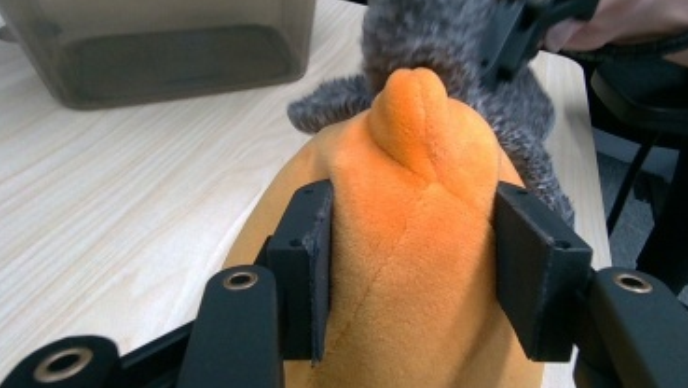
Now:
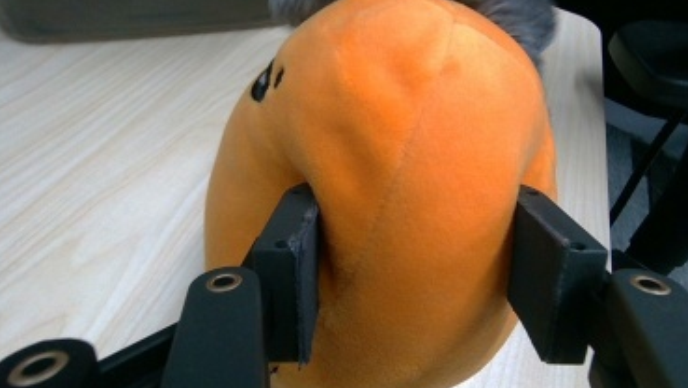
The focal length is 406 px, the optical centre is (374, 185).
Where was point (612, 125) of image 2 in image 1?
[606, 155]
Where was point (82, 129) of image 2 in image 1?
[131, 180]
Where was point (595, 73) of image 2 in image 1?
[582, 106]
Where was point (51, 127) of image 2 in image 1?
[104, 179]
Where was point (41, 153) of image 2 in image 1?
[98, 202]
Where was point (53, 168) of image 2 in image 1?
[108, 214]
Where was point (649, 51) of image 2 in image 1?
[627, 82]
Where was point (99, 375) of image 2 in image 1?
on the gripper
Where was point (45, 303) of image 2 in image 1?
[110, 330]
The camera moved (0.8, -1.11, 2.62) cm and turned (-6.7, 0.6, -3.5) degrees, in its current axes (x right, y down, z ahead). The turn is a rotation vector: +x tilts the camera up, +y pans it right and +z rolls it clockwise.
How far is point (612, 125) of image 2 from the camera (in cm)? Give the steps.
Same point in image 1: (606, 155)
Lens distortion: small
Without the rotation = (606, 155) rotated by (6.7, -0.6, 3.5) degrees = (606, 121)
Shift in x = 606 − 612 = -6 px, too small to triangulate
Estimated depth ≈ 142.4 cm
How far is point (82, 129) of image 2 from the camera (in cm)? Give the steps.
Same point in image 1: (131, 180)
Lens distortion: small
Without the rotation = (131, 180) rotated by (6.7, -0.6, 3.5) degrees = (125, 117)
Shift in x = 125 − 82 = 43 px
Pixels from centre = 125 − 374 = -249 px
Depth = (focal length × move right − pixels from centre × move ahead) / shift = (406 × 0.8 − (-249) × 2.62) / 43 = (324.8 − (-652.38)) / 43 = 977.18 / 43 = 22.7 cm
